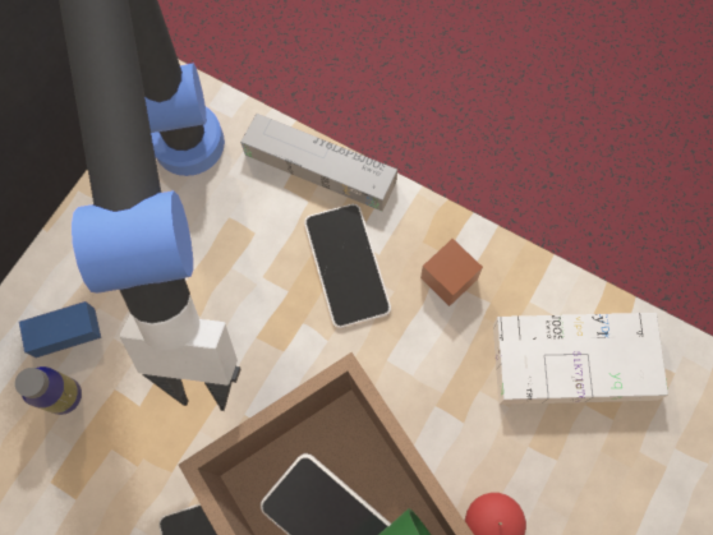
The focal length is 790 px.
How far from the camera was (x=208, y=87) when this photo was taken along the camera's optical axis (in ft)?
3.379

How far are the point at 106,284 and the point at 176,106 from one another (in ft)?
1.075

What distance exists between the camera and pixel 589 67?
6.126 feet

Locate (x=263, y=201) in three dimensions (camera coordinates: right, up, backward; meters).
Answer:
(-0.115, 0.082, -0.978)

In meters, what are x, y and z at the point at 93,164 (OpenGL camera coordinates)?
(-0.199, 0.078, -0.601)

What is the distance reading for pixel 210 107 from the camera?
1.021 m

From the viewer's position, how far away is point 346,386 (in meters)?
0.863

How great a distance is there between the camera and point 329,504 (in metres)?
0.779

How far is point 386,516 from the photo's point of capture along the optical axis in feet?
2.807

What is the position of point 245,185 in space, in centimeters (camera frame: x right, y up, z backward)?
(-13.8, 10.2, -98.5)

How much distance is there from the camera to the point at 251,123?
38.22 inches

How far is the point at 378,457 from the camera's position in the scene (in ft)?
2.871

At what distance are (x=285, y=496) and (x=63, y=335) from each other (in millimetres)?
323

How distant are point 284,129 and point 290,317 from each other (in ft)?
0.757

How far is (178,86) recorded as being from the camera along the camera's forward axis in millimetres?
862

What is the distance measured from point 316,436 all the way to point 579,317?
325 millimetres
